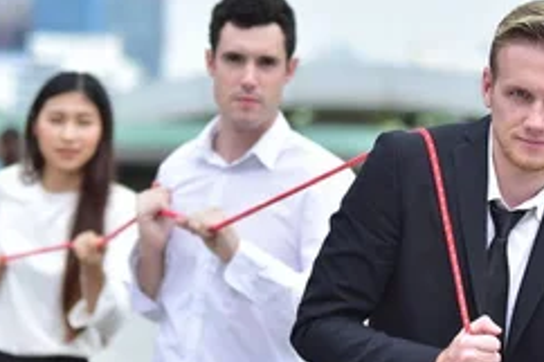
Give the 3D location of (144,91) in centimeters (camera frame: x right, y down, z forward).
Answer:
(-271, -192, 4944)

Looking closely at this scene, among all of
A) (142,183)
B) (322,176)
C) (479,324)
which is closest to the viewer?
(479,324)

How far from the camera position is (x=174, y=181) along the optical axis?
203 inches

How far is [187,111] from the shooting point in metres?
48.1

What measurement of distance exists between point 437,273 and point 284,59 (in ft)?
5.04

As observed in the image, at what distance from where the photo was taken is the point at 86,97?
5.74m

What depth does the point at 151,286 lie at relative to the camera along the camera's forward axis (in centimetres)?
511

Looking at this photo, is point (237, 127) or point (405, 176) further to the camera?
point (237, 127)

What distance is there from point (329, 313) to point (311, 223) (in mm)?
1399

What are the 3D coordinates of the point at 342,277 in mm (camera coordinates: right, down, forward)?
(110, 151, 3614)

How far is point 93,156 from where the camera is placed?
5.76 m

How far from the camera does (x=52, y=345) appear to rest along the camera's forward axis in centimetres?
558

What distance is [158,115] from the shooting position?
48.9 meters

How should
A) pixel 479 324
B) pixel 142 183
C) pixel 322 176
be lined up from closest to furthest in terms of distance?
pixel 479 324 < pixel 322 176 < pixel 142 183

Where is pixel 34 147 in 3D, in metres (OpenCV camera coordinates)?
(-0.59, -0.08, 5.81)

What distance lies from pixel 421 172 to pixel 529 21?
29cm

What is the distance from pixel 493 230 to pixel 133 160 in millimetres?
40050

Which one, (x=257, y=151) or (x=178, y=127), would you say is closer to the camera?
(x=257, y=151)

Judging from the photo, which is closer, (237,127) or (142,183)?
(237,127)

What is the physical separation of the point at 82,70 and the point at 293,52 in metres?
0.95

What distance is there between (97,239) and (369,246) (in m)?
1.95

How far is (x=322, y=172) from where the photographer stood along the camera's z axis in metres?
5.02

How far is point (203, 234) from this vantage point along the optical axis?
4.76m
